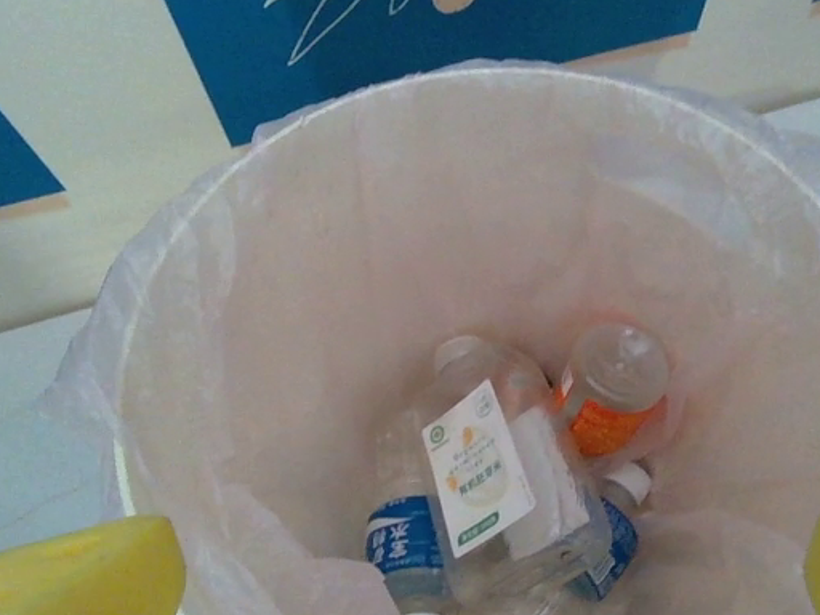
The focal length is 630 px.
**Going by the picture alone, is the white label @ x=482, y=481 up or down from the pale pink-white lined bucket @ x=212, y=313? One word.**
down

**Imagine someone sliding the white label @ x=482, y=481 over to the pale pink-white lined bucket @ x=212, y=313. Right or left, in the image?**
left

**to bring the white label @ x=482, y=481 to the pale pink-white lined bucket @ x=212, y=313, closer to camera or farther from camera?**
closer

